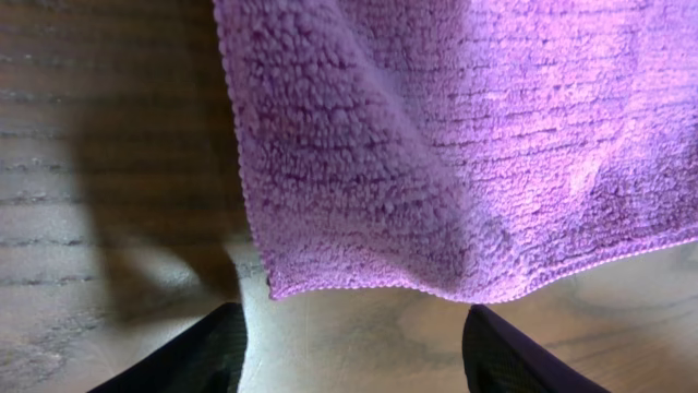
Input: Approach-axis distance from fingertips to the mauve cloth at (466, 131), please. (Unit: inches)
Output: approximately 1.4 inches
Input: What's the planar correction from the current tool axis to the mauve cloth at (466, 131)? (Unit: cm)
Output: 3.6 centimeters right and 4.3 centimeters up
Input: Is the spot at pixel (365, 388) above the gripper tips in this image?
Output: no
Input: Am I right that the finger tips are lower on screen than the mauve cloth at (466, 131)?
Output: yes
